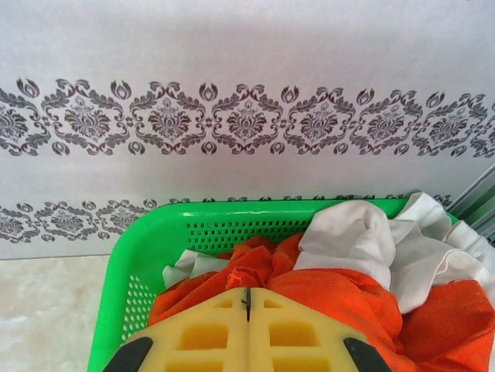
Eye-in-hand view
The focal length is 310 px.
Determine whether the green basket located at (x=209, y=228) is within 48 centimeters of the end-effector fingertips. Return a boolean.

True

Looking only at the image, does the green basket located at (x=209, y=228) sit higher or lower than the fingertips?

Higher

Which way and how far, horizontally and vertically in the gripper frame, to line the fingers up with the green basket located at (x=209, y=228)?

Left by 4.0 centimeters and down by 10.5 centimeters

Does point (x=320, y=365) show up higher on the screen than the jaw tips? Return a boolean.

False

